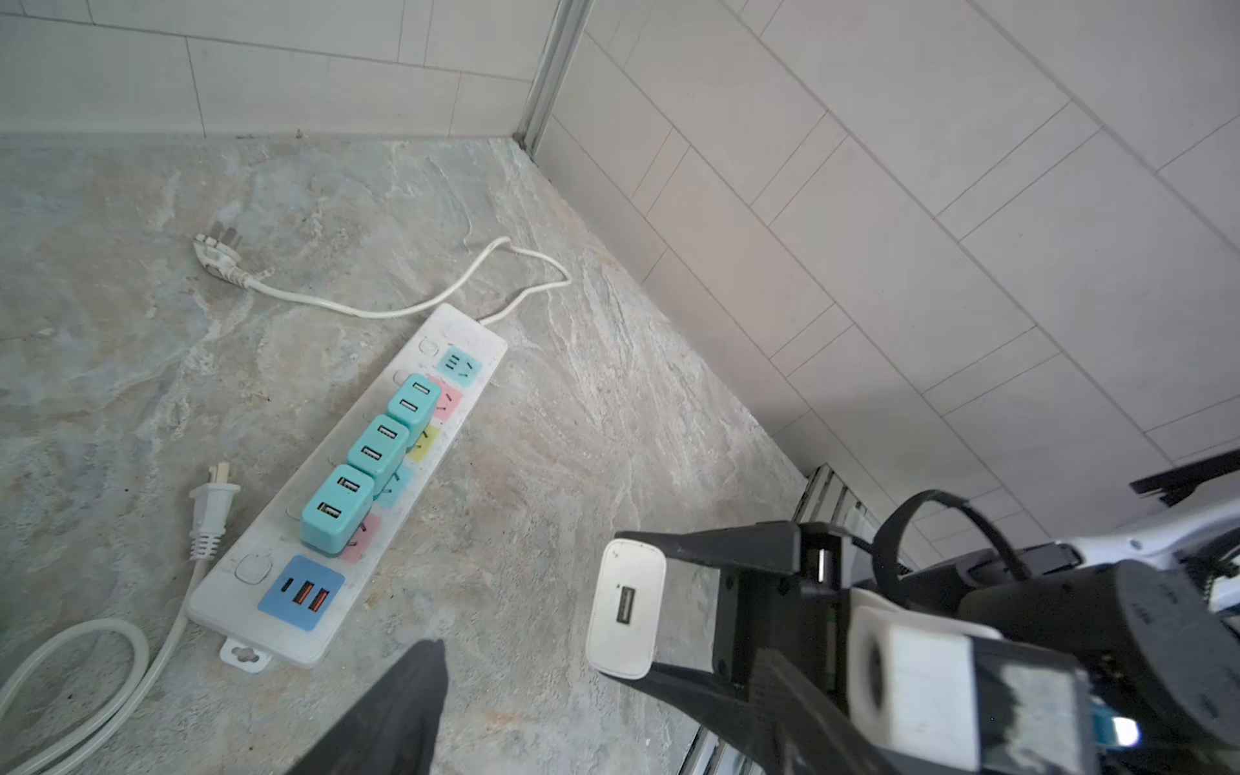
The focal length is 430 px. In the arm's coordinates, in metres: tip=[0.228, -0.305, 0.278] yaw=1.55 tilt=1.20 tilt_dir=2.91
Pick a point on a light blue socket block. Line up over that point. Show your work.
Light blue socket block: at (338, 507)
Where the gripper would land: (406, 734)
Offset right in the picture ≈ -0.077 m
Offset up in the picture ≈ 0.098 m
Picture right, in the arm's axes = (cos(yaw), sin(yaw)) = (cos(1.55), sin(1.55)) = (0.021, 1.000)
Picture up, in the arm's axes = (-sin(yaw), cos(yaw)) = (-1.000, 0.021)
Move = offset right · picture right + offset up · picture up = -0.077 · (0.021, 1.000) + 0.098 · (-1.000, 0.021) = (-0.100, -0.075) m
Target = tip + move = (0.228, -0.305) + (-0.100, -0.075) = (0.128, -0.380) m
Distance to move = √((-0.100)² + (-0.075)²) = 0.125 m
Lined up before the move (within 0.02 m)? 0.125 ≥ 0.02, so no
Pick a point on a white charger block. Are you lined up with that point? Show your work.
White charger block: at (622, 633)
Where the gripper would land: (406, 734)
Offset right in the picture ≈ 0.045 m
Offset up in the picture ≈ 0.021 m
Picture right, in the arm's axes = (cos(yaw), sin(yaw)) = (cos(1.55), sin(1.55)) = (0.021, 1.000)
Picture up, in the arm's axes = (-sin(yaw), cos(yaw)) = (-1.000, 0.021)
Move = offset right · picture right + offset up · picture up = 0.045 · (0.021, 1.000) + 0.021 · (-1.000, 0.021) = (-0.020, 0.045) m
Target = tip + move = (0.228, -0.305) + (-0.020, 0.045) = (0.208, -0.260) m
Distance to move = √((-0.020)² + 0.045²) = 0.049 m
Lined up (within 0.02 m)? 0.049 ≥ 0.02, so no
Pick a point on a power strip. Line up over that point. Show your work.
Power strip: at (268, 571)
Where the gripper would land: (406, 734)
Offset right in the picture ≈ -0.105 m
Offset up in the picture ≈ 0.072 m
Picture right, in the arm's axes = (cos(yaw), sin(yaw)) = (cos(1.55), sin(1.55)) = (0.021, 1.000)
Picture up, in the arm's axes = (-sin(yaw), cos(yaw)) = (-1.000, 0.021)
Move = offset right · picture right + offset up · picture up = -0.105 · (0.021, 1.000) + 0.072 · (-1.000, 0.021) = (-0.074, -0.103) m
Target = tip + move = (0.228, -0.305) + (-0.074, -0.103) = (0.154, -0.408) m
Distance to move = √((-0.074)² + (-0.103)²) = 0.127 m
Lined up before the move (within 0.02 m)? 0.127 ≥ 0.02, so no
